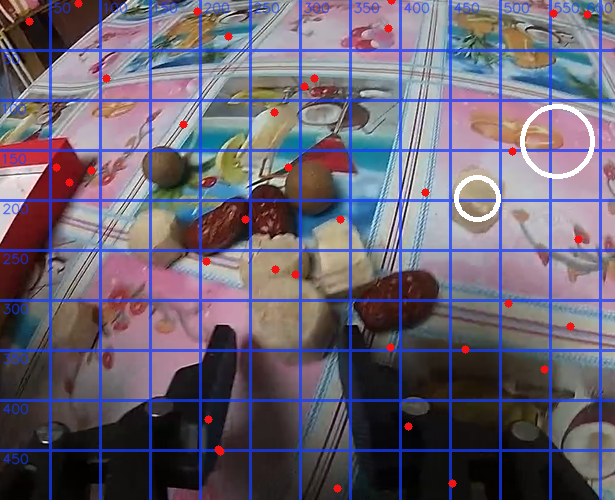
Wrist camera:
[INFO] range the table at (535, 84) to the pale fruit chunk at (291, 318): 0.21 m
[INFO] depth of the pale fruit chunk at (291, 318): 0.11 m
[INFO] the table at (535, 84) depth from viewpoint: 0.19 m
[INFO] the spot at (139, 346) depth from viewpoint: 0.14 m
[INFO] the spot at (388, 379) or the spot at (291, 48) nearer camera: the spot at (388, 379)
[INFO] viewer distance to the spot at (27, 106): 0.31 m
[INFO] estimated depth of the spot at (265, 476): 0.11 m
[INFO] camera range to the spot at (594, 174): 0.15 m
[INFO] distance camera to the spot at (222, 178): 0.19 m
